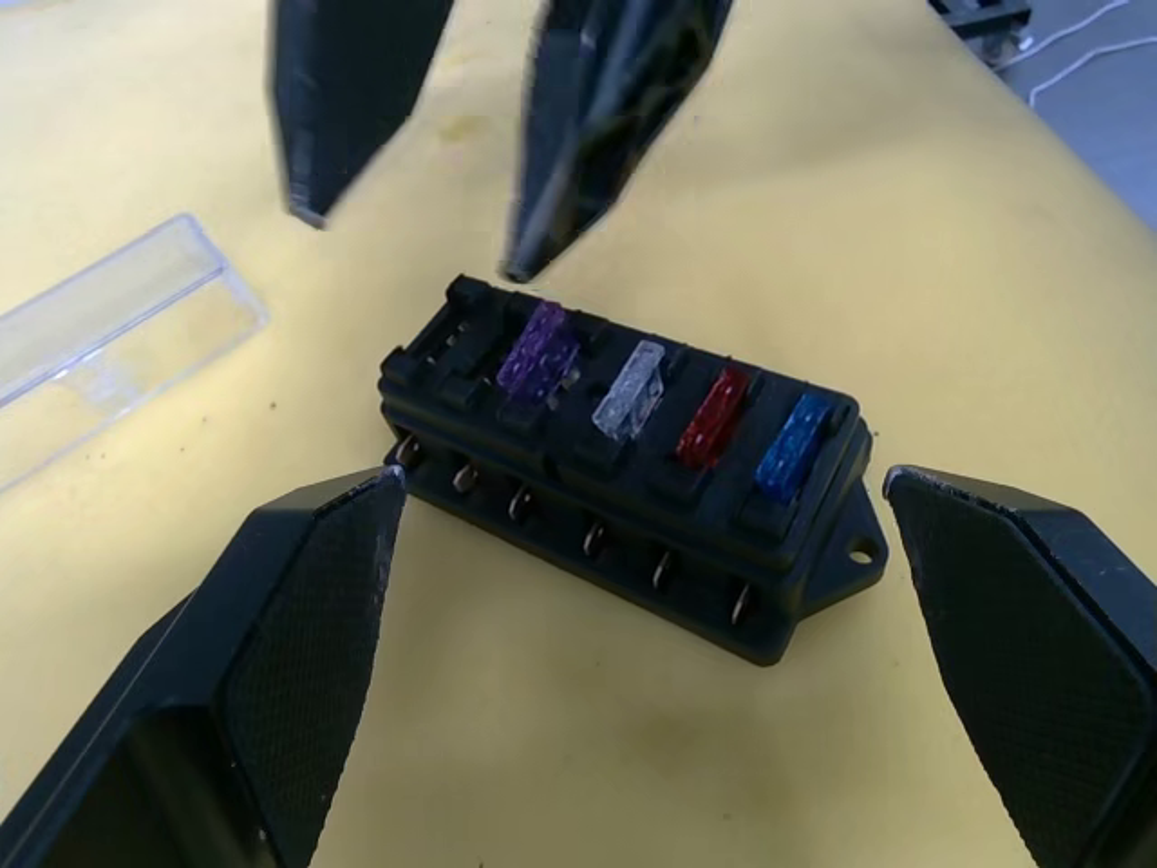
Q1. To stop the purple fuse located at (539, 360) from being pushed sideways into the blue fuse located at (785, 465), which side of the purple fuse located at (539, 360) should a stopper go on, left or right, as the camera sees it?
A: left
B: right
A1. B: right

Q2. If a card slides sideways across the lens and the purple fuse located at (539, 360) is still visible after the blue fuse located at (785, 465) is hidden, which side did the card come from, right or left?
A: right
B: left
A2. A: right

